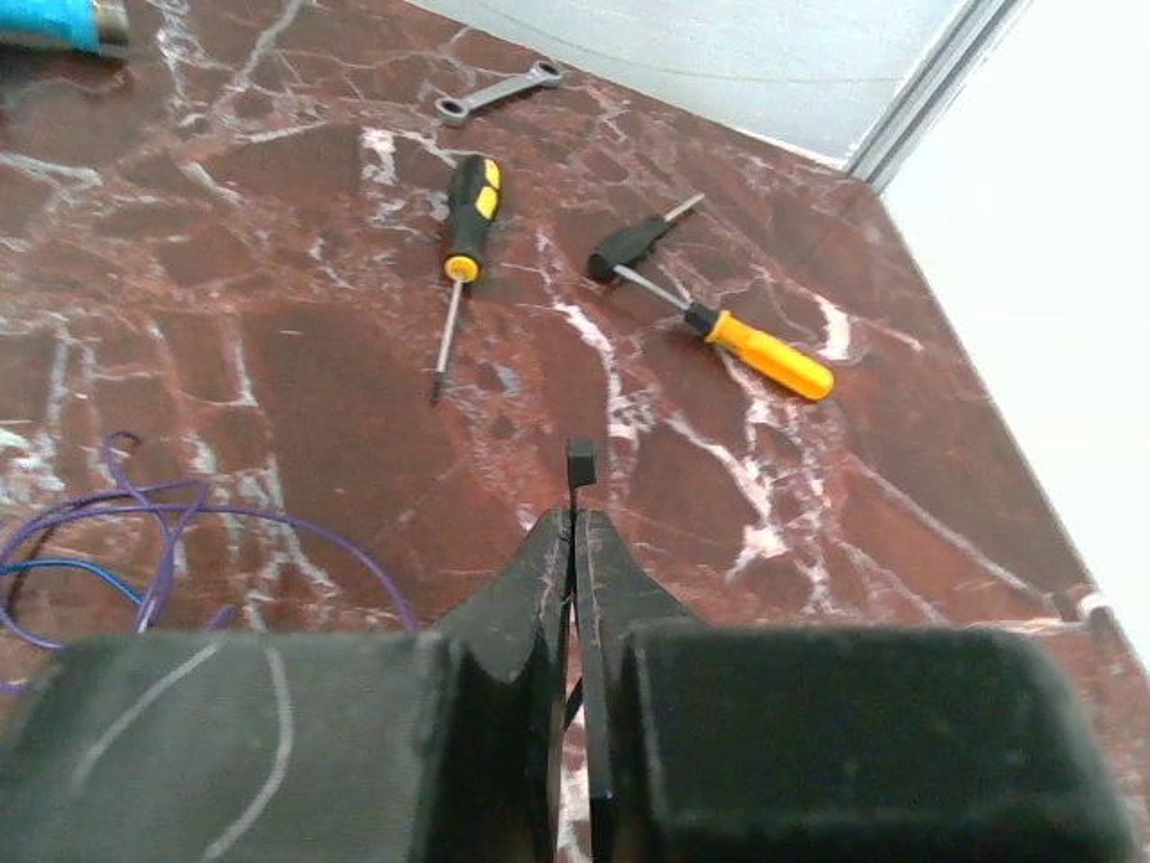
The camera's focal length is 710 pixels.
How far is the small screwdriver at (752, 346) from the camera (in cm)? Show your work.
Physical size ≈ 13.1 cm
Endpoints: (615, 266), (829, 391)
Size in the image = √((829 - 615)² + (391 - 266)²) = 248 px
Depth = focal length · physical size / size in the image = 710 · 13.1 / 248 = 37.5 cm
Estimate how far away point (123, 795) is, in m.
0.03
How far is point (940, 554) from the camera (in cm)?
34.5
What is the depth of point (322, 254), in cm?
30.9
